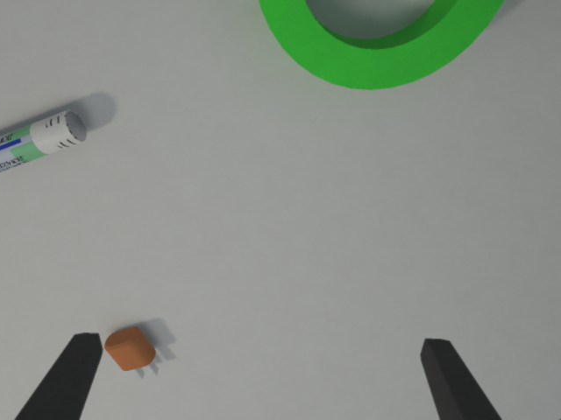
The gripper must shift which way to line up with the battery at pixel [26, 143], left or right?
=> The battery at pixel [26, 143]? left.
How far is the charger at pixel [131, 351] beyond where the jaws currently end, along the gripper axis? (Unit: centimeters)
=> Approximately 13.2cm.
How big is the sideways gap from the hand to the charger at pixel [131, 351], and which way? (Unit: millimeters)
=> Should be 98mm left.
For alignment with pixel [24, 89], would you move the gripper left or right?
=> My answer: left.
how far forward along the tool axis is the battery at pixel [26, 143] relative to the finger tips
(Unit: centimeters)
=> 13.1cm forward.
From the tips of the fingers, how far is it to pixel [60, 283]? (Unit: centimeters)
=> Estimated at 23.6cm.
